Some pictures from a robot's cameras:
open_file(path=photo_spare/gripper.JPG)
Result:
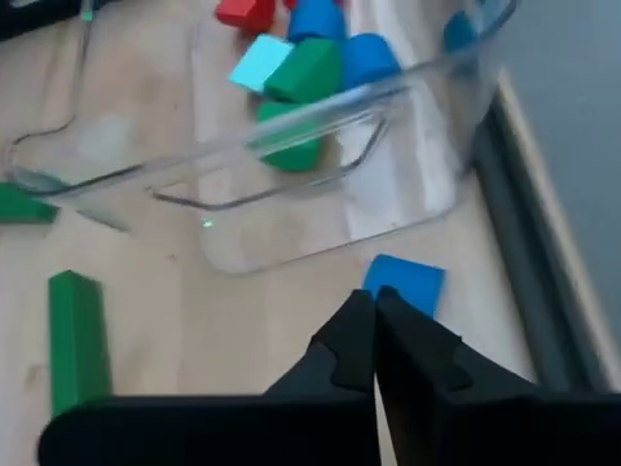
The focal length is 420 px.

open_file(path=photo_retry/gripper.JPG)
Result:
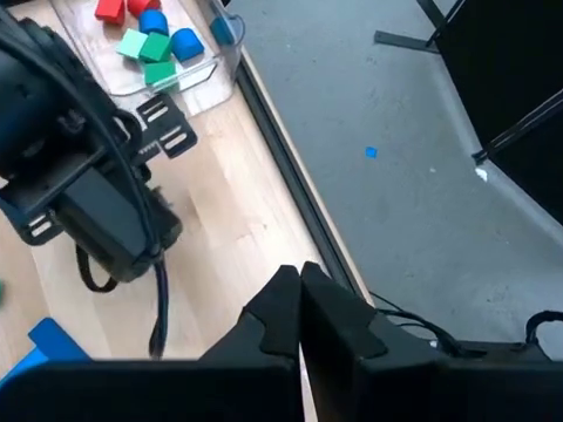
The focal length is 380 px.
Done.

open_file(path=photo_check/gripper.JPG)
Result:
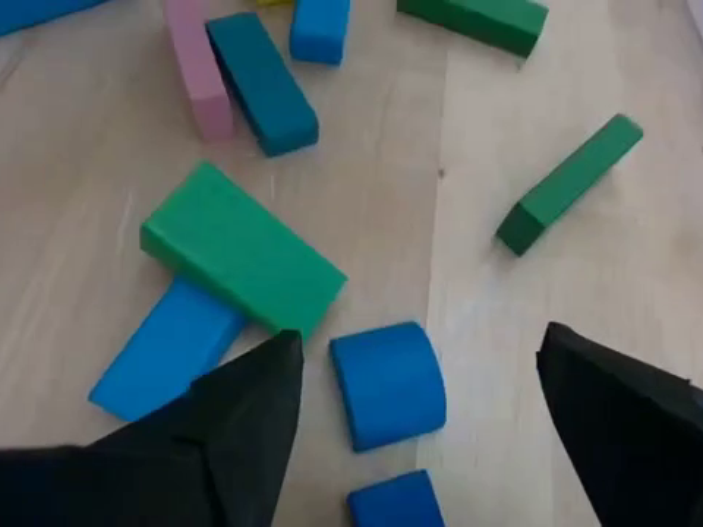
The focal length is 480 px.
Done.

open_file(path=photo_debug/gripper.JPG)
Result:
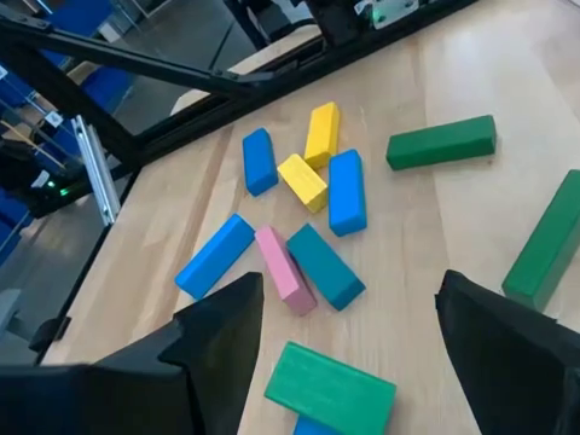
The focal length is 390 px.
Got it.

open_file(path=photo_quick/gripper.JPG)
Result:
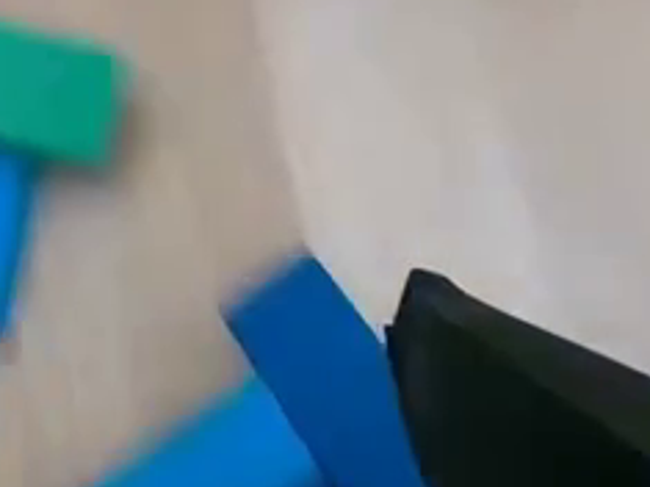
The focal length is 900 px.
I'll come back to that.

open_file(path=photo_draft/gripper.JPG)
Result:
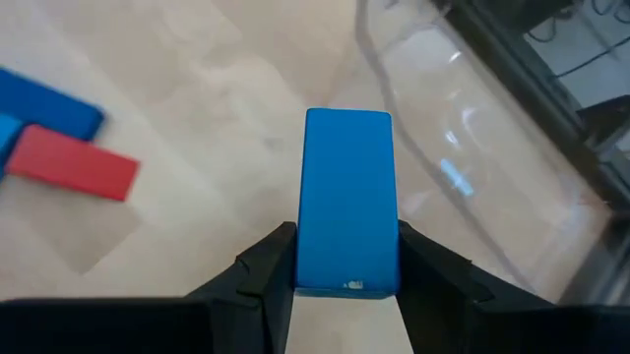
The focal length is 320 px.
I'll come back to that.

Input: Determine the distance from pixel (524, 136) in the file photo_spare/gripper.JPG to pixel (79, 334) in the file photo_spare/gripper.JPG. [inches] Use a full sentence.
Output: The direct distance between pixel (524, 136) in the file photo_spare/gripper.JPG and pixel (79, 334) in the file photo_spare/gripper.JPG works out to 9.0 inches.
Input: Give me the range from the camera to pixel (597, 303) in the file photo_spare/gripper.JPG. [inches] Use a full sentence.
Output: The estimated depth of pixel (597, 303) in the file photo_spare/gripper.JPG from the camera is 5.8 inches.
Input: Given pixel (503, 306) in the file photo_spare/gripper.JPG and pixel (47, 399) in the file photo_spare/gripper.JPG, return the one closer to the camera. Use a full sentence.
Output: Measured from the camera, the closer of pixel (503, 306) in the file photo_spare/gripper.JPG and pixel (47, 399) in the file photo_spare/gripper.JPG is pixel (503, 306) in the file photo_spare/gripper.JPG.
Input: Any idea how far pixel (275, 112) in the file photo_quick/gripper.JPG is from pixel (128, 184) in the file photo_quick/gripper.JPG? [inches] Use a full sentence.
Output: Going straight from pixel (275, 112) in the file photo_quick/gripper.JPG to pixel (128, 184) in the file photo_quick/gripper.JPG covers 1.6 inches.
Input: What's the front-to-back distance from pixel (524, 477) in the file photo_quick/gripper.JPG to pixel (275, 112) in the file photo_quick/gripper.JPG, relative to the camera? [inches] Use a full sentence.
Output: The depth of pixel (275, 112) in the file photo_quick/gripper.JPG exceeds that of pixel (524, 477) in the file photo_quick/gripper.JPG by 5.4 inches.
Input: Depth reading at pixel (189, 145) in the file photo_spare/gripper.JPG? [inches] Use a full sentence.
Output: In camera coordinates, pixel (189, 145) in the file photo_spare/gripper.JPG has a depth of 10.3 inches.
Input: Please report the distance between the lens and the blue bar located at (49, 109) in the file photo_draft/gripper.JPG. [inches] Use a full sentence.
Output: The blue bar located at (49, 109) in the file photo_draft/gripper.JPG sits 7.6 inches from the camera.
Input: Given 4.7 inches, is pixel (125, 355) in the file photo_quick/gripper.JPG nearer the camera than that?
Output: No.
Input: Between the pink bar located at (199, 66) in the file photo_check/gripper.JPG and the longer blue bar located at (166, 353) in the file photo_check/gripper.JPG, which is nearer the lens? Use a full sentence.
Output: Of the longer blue bar located at (166, 353) in the file photo_check/gripper.JPG and the pink bar located at (199, 66) in the file photo_check/gripper.JPG, the lower depth value goes to the longer blue bar.
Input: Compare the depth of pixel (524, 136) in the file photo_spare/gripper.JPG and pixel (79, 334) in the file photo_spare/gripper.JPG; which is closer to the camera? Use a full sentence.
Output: Comparing pixel (524, 136) in the file photo_spare/gripper.JPG with pixel (79, 334) in the file photo_spare/gripper.JPG, the nearer to the camera is pixel (524, 136) in the file photo_spare/gripper.JPG.
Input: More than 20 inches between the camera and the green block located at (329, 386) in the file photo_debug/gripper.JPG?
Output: No.
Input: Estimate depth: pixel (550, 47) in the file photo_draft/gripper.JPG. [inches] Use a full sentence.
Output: The distance from the camera to pixel (550, 47) in the file photo_draft/gripper.JPG is 11.8 inches.
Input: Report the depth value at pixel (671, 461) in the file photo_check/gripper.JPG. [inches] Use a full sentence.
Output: The camera is separated from pixel (671, 461) in the file photo_check/gripper.JPG by 2.4 inches.
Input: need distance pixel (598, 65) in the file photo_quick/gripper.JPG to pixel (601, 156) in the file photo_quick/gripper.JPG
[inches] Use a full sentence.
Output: Taking depth into account, pixel (598, 65) in the file photo_quick/gripper.JPG and pixel (601, 156) in the file photo_quick/gripper.JPG are 0.8 inches apart.
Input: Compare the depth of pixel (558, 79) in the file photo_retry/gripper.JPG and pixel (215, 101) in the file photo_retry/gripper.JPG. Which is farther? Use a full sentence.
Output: Between pixel (558, 79) in the file photo_retry/gripper.JPG and pixel (215, 101) in the file photo_retry/gripper.JPG, the greater distance from the camera belongs to pixel (558, 79) in the file photo_retry/gripper.JPG.
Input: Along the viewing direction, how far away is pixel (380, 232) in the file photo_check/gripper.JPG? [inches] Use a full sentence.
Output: The depth of pixel (380, 232) in the file photo_check/gripper.JPG is 7.5 inches.
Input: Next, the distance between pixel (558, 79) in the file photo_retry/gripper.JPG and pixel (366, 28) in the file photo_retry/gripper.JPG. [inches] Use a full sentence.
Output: The straight-line distance between pixel (558, 79) in the file photo_retry/gripper.JPG and pixel (366, 28) in the file photo_retry/gripper.JPG is 30.3 inches.
